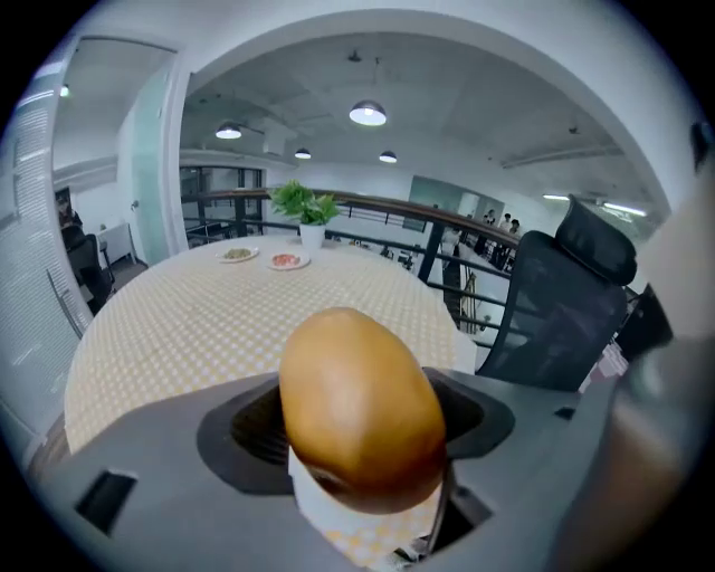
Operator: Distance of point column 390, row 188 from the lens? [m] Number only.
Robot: 5.73
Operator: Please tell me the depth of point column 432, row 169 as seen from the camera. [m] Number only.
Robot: 4.80
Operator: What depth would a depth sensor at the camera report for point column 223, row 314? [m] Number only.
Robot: 0.30
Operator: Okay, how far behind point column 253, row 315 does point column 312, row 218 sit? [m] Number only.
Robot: 0.27
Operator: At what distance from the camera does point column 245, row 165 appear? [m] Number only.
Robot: 4.19
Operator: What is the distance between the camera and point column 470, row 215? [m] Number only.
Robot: 5.61
